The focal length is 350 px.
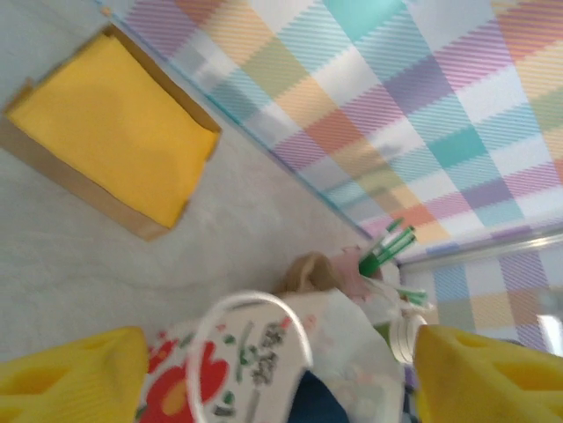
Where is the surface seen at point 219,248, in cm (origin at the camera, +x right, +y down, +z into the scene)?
(-9.0, 5.6, 54.4)

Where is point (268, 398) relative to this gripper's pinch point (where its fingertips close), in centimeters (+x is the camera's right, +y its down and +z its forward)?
(-0.6, 9.1, 14.0)

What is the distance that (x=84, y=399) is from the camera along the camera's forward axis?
6.2cm

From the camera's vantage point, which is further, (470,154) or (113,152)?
(470,154)

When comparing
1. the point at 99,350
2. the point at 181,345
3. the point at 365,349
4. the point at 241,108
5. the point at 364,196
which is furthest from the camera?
the point at 364,196

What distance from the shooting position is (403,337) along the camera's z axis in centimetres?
64.5

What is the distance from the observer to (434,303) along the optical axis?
97.1 cm

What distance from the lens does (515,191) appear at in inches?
29.84

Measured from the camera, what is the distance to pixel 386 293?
0.599 m

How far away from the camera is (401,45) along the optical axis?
53.0 cm

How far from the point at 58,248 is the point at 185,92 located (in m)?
0.276

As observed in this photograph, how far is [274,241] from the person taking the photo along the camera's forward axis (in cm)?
64.6

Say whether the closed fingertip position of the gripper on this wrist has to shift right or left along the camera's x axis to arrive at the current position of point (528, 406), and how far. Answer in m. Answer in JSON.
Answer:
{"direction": "right", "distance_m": 0.039}

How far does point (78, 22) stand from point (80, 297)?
0.377 metres

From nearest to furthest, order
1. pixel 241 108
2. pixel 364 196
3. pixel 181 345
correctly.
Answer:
pixel 181 345
pixel 241 108
pixel 364 196

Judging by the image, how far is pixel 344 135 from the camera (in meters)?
0.693

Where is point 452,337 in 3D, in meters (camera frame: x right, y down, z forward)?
(0.041, 0.029, 0.080)

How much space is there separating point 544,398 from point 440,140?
69.4cm

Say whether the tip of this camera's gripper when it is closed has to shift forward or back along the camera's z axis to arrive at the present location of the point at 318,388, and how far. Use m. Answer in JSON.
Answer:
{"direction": "forward", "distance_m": 0.168}

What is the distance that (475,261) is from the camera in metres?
0.950

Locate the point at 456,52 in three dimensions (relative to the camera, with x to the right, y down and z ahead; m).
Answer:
(0.278, -0.246, 0.526)

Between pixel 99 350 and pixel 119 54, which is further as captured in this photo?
pixel 119 54

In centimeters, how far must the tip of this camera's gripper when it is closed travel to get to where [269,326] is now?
21.5

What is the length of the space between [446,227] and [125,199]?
797 mm

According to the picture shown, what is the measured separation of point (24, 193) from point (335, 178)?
598 millimetres

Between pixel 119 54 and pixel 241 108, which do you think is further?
pixel 241 108

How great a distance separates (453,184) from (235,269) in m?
0.529
